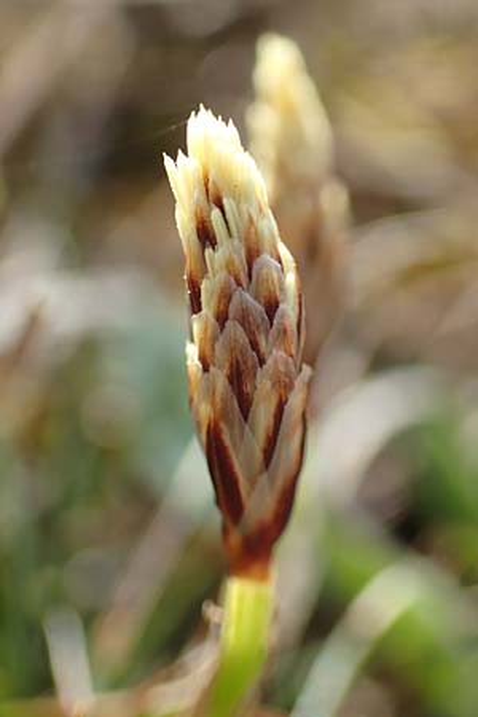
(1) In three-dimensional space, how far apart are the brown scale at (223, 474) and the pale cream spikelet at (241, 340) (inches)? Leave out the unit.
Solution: 0.2
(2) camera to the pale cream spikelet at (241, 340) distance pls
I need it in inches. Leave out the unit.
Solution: 2.5
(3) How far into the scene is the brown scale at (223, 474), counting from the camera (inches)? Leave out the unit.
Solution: 2.6
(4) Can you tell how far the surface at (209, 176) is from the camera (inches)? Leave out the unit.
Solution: 2.5
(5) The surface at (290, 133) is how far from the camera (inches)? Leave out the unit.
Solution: 3.5
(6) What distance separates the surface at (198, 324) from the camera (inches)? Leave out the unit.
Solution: 2.5
